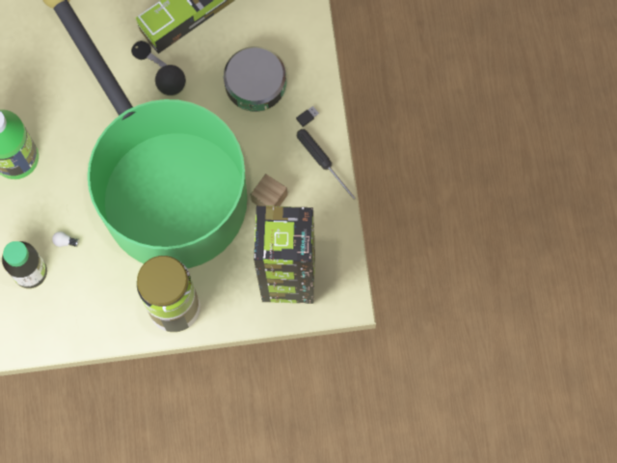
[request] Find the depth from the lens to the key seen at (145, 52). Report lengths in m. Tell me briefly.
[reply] 2.02 metres or so.
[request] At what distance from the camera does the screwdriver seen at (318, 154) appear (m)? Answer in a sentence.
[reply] Its depth is about 1.96 metres.
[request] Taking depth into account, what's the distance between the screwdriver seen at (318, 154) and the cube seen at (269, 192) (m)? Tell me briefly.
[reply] Approximately 0.09 metres.
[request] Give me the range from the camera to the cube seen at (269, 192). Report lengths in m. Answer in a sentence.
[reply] I'd say 1.92 metres.
